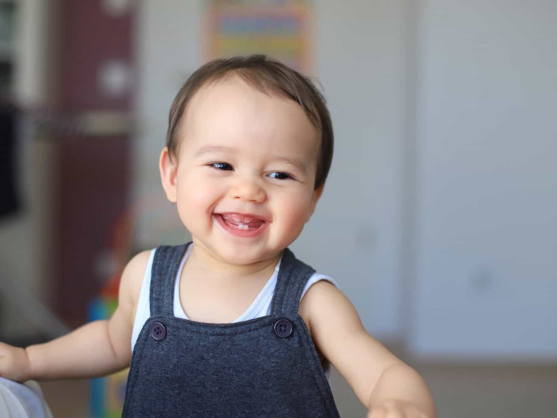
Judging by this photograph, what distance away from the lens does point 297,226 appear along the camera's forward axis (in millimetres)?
732

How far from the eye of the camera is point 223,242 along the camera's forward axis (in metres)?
0.73

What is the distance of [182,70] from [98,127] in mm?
595

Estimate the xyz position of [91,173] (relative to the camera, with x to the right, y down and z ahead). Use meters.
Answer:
(-1.02, -0.19, 3.63)

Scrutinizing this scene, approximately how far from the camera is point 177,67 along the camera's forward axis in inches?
138

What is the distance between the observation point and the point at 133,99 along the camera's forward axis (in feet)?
11.7

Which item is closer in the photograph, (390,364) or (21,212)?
(390,364)

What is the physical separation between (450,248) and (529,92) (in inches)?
31.2

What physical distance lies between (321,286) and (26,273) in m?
2.79

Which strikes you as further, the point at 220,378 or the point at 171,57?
the point at 171,57

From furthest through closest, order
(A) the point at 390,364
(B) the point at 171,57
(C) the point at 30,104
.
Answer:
1. (B) the point at 171,57
2. (C) the point at 30,104
3. (A) the point at 390,364

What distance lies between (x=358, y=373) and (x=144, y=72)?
3.08 meters

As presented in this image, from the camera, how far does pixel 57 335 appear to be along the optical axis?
2680mm

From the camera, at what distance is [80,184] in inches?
143

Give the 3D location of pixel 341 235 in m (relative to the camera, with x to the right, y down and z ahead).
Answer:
(0.33, 0.14, 3.50)

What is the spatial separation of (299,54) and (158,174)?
96cm

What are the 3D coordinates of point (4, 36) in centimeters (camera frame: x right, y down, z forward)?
(-139, -87, 338)

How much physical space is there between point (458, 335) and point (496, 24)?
1.42 meters

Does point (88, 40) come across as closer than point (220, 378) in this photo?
No

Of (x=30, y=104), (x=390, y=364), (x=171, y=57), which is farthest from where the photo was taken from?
(x=171, y=57)

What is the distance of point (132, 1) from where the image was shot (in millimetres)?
3522

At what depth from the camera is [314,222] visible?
3478 mm

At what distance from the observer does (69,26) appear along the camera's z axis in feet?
11.7
